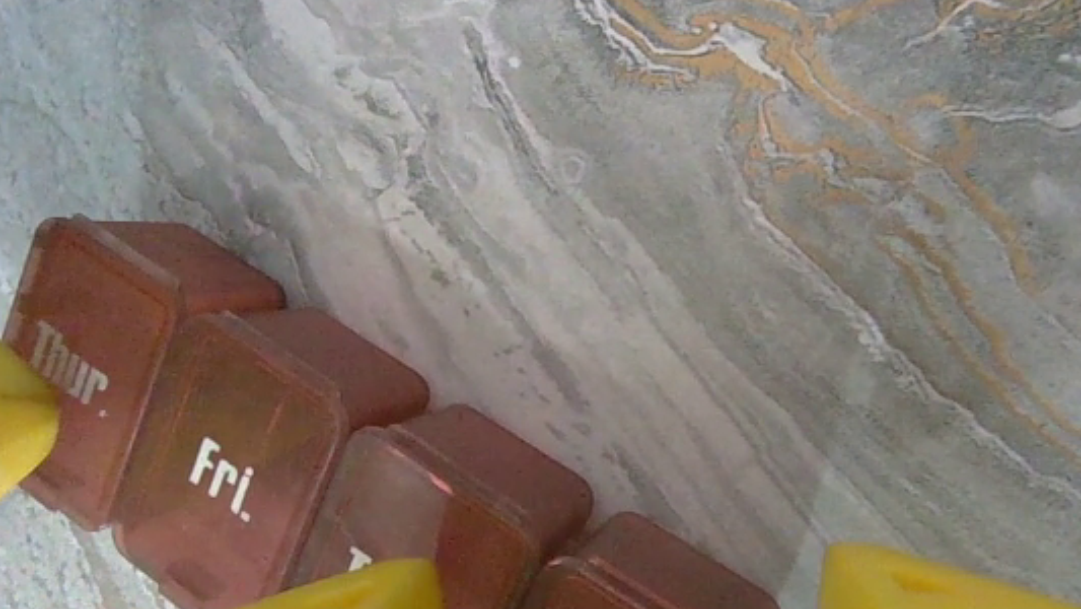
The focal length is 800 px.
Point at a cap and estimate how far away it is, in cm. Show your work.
Pixel: (260, 396)
Edges: (143, 569), (339, 323)
Apparent size = √((339 − 143)² + (569 − 323)²) = 315 px
Actual size ≈ 4.3 cm
Distance from the camera = focal length × actual size ÷ apparent size = 800 × 4.3 ÷ 315 = 10.9 cm
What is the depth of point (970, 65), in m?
0.091
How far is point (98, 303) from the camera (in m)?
0.108
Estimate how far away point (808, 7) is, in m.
0.097
